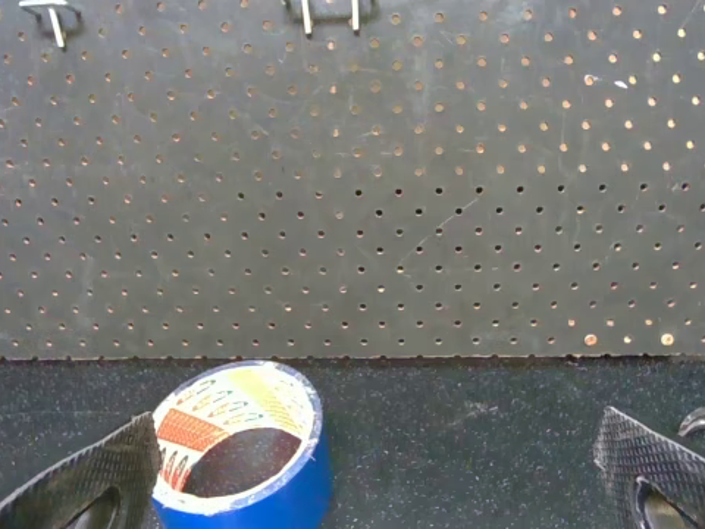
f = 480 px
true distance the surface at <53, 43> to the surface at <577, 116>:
31.9 cm
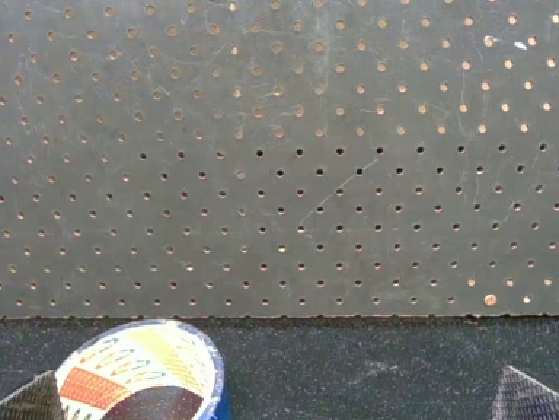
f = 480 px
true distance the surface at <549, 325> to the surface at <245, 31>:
27.4 cm
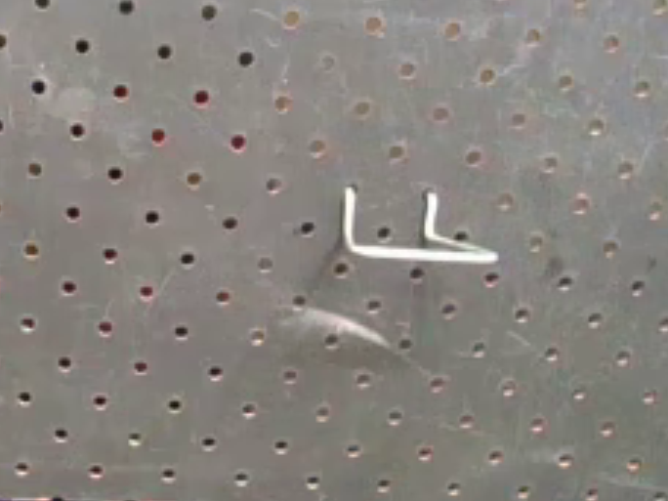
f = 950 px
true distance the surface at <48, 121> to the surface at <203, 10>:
5.9 cm
